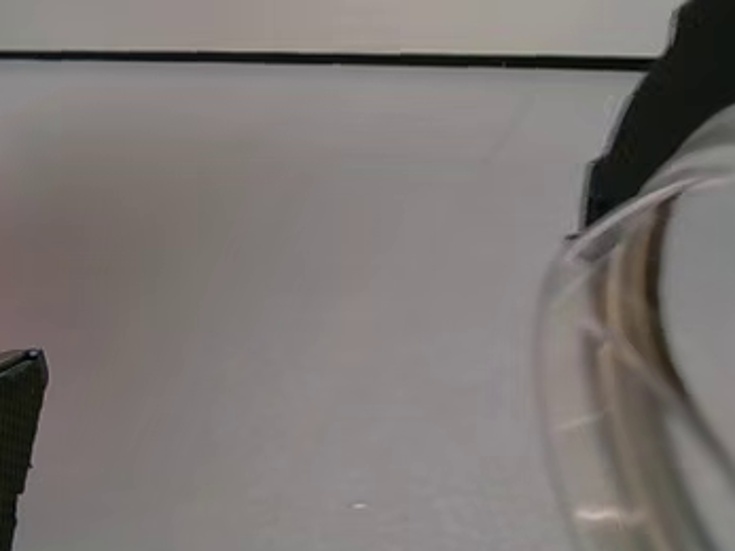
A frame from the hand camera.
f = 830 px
What depth does the camera see the spot at (702, 246) at? Measure in centimetres. Return JSON.
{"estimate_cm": 36.1}
So how far away from us is the spot at (685, 236) in this picture? Measure in centimetres. Return JSON.
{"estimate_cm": 36.9}
Is the gap between the camera and the spot at (721, 5) smaller than 80 centimetres? Return JSON.
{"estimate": true}
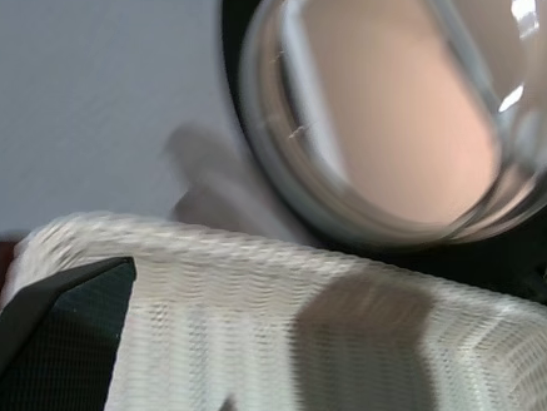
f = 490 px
What depth does the camera see the spot at (78, 340) at? Measure in centimetres. Return JSON.
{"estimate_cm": 8.4}
So how far away from us is the spot at (30, 102) in this picture? Measure in centimetres. Return JSON.
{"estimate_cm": 75.1}
Is the gap between the camera and the spot at (515, 295) smaller than 93 centimetres? Return JSON.
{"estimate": true}
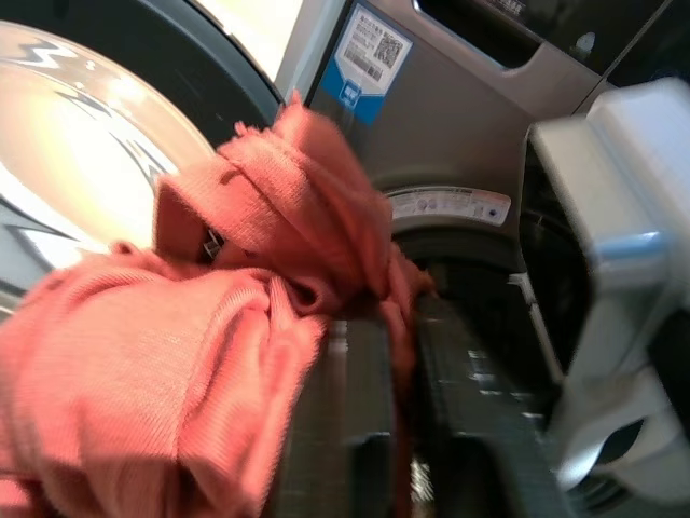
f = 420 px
What depth does the camera see the orange-red cloth @ (217, 325) at? Measure in centimetres. Return JSON.
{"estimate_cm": 9.2}
So how far away from us is the spot at (163, 426) in this picture? Measure in centimetres. Return JSON.
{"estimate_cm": 7.8}
Is the gap between the camera and the spot at (152, 132) smaller than 18 centimetres? Return JSON.
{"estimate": false}
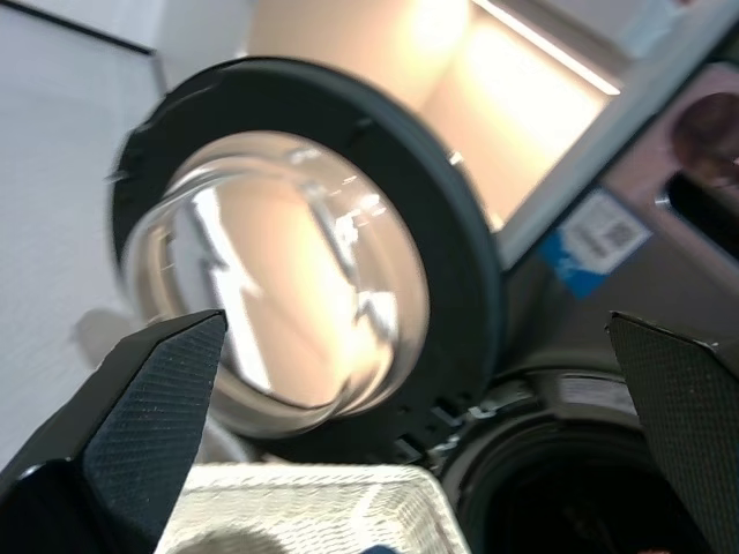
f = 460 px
What depth does the camera see the spot at (267, 487) at? Measure in centimetres. Return JSON.
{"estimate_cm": 36.7}
So how far away from us is the spot at (453, 398) in this picture? Measure in centimetres. Return JSON.
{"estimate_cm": 41.9}
Is the gap between the camera and the spot at (326, 314) smaller than 76 centimetres? Return JSON.
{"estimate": true}
